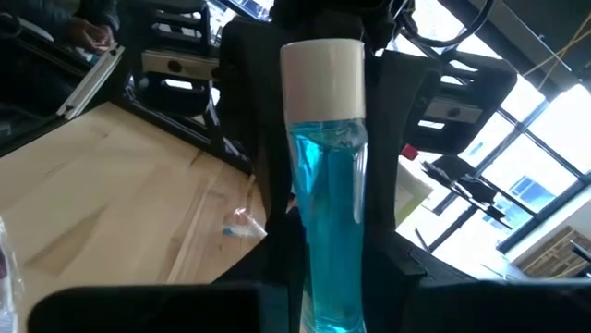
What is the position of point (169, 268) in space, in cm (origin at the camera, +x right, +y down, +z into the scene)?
(-16.0, 12.4, 36.0)

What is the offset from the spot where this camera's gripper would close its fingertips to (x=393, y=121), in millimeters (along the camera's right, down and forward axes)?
(26, -36, 10)

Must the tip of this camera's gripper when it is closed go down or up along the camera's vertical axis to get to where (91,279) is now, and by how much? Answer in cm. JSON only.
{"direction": "down", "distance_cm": 9.6}

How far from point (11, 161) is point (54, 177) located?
0.04m

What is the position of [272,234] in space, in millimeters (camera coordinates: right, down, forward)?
(-8, 19, 81)

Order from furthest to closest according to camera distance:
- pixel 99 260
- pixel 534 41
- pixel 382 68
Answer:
1. pixel 534 41
2. pixel 99 260
3. pixel 382 68

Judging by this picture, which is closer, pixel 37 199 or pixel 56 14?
pixel 37 199

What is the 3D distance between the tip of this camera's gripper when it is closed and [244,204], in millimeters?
459

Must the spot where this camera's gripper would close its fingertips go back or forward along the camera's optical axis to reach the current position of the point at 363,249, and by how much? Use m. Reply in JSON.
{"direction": "back", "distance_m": 0.026}

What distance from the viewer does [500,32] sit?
326.3 cm

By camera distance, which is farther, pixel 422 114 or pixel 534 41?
pixel 534 41

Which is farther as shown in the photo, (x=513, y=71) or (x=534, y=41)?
(x=534, y=41)

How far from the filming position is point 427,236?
346.5cm

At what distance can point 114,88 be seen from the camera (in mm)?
540

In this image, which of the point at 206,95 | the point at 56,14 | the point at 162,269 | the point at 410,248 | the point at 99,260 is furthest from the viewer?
the point at 56,14

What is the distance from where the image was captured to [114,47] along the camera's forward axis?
50.5 centimetres

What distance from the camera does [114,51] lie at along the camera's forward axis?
504 mm

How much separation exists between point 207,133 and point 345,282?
0.59 metres

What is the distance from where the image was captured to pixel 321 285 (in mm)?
86

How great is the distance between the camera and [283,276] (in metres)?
0.06

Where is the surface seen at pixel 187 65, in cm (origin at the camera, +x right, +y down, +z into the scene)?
(-5.5, -4.8, 14.2)

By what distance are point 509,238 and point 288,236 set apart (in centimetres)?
518.1

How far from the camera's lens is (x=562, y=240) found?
3.81m

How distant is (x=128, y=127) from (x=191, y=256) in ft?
0.94

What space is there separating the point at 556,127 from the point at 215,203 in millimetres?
4562

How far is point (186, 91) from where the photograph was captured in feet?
0.53

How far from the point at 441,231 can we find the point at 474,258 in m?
0.69
